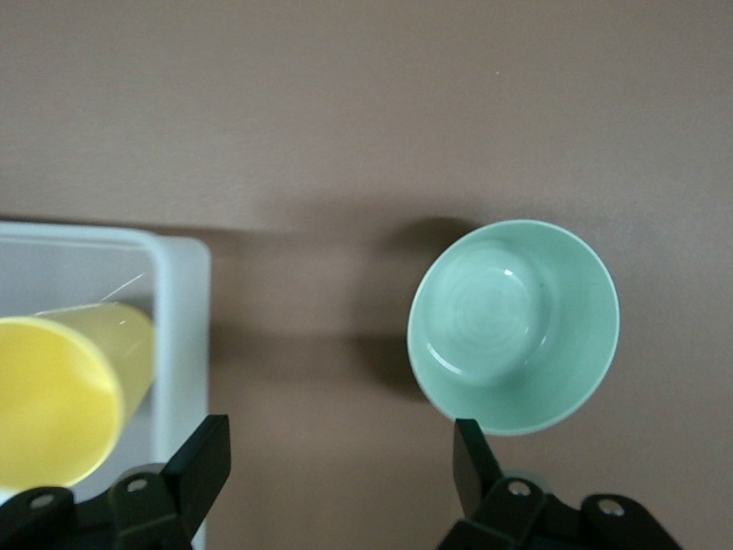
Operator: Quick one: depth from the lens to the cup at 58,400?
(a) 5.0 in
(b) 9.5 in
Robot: b
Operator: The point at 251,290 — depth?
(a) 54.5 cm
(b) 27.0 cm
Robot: b
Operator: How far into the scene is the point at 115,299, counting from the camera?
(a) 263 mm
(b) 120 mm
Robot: a
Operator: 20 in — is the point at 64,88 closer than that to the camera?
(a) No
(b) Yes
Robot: b
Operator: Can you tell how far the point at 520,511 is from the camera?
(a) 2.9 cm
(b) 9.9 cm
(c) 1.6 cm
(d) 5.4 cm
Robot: b
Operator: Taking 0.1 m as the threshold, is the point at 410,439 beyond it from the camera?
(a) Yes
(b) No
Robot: a
